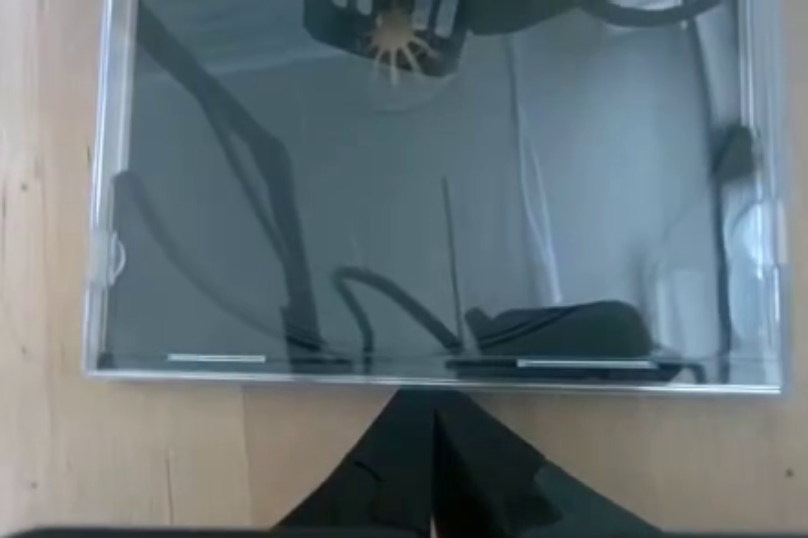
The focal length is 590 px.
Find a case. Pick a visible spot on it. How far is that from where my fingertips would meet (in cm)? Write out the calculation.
Where the fingertips would meet: pixel (426, 425), depth ≈ 10.9 cm
Case: pixel (438, 192), depth ≈ 10.6 cm
Ahead = object depth − fingertip depth = 10.6 − 10.9 = -0.3 cm
Right of the fingertips ≈ 0.2 cm
Down from the fingertips ≈ -4.3 cm
Straight-line distance = √(ahead² + right² + down²) = √((-0.3)² + 0.2² + (-4.3)²) = 4.3 cm
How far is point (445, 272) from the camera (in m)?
0.104
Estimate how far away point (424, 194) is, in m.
0.106
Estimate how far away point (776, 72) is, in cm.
9.6
